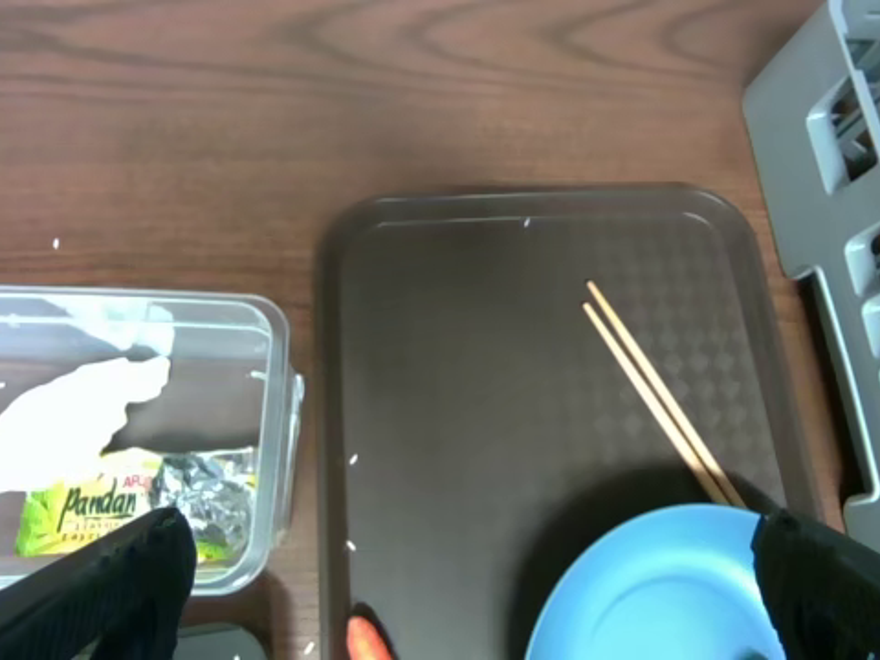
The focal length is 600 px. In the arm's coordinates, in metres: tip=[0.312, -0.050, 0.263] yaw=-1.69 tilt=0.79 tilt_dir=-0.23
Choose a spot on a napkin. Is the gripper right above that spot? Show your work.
Napkin: pixel (54, 413)
Spot straight below the gripper: (424, 532)
Gap right in the image ≈ -0.208 m
Gap up in the image ≈ 0.060 m
Image right, in the arm's axes = (cos(yaw), sin(yaw)) = (cos(-1.69), sin(-1.69)) = (-0.119, -0.993)
Image up, in the arm's axes = (-sin(yaw), cos(yaw)) = (0.993, -0.119)
Move = gap right × image right + gap up × image up = -0.208 × (-0.119, -0.993) + 0.060 × (0.993, -0.119) = (0.084, 0.199) m
New position = tip + move = (0.312, -0.050) + (0.084, 0.199) = (0.396, 0.149) m
Distance to move = √(0.084² + 0.199²) = 0.216 m
Lined up (within 0.02 m)? 0.216 ≥ 0.02, so no
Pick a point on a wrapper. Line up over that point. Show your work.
Wrapper: pixel (90, 514)
Spot straight below the gripper: (424, 532)
Gap right in the image ≈ -0.185 m
Gap up in the image ≈ 0.007 m
Image right, in the arm's axes = (cos(yaw), sin(yaw)) = (cos(-1.69), sin(-1.69)) = (-0.119, -0.993)
Image up, in the arm's axes = (-sin(yaw), cos(yaw)) = (0.993, -0.119)
Move = gap right × image right + gap up × image up = -0.185 × (-0.119, -0.993) + 0.007 × (0.993, -0.119) = (0.029, 0.183) m
New position = tip + move = (0.312, -0.050) + (0.029, 0.183) = (0.341, 0.133) m
Distance to move = √(0.029² + 0.183²) = 0.185 m
Lined up to begin with (within 0.02 m)? 0.185 ≥ 0.02, so no
